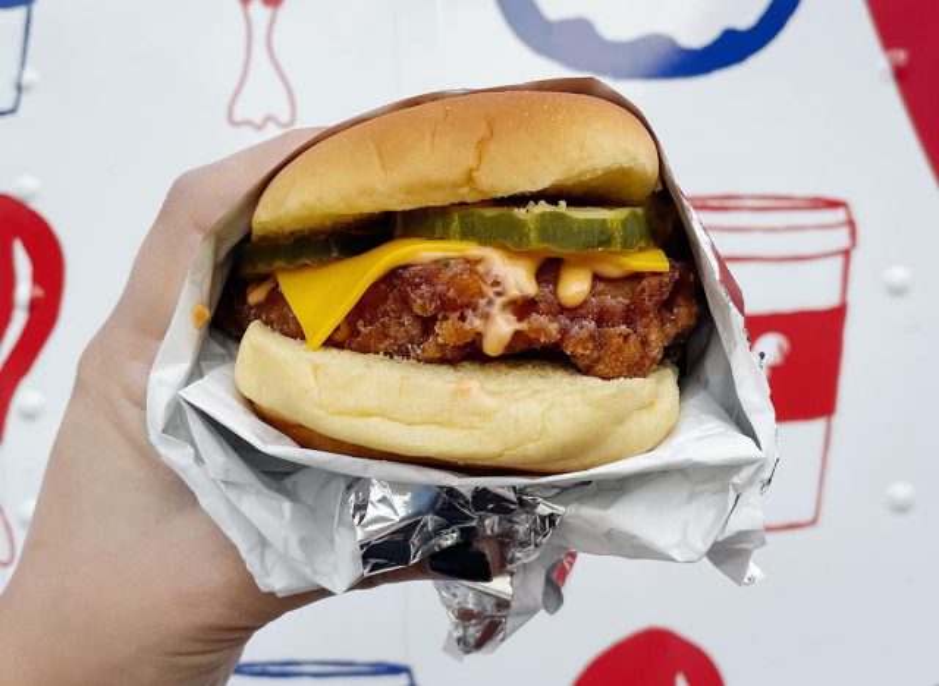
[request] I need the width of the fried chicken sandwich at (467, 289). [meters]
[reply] I'd say 0.112 m.
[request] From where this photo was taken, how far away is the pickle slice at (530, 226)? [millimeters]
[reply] About 263 mm.
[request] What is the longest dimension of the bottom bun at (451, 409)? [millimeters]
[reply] 99 mm.
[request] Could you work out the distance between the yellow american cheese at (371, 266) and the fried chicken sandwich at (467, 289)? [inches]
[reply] Around 1.0 in.
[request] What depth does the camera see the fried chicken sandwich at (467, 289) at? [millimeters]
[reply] It's about 265 mm away.
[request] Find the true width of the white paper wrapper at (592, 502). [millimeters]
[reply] Probably around 156 mm.
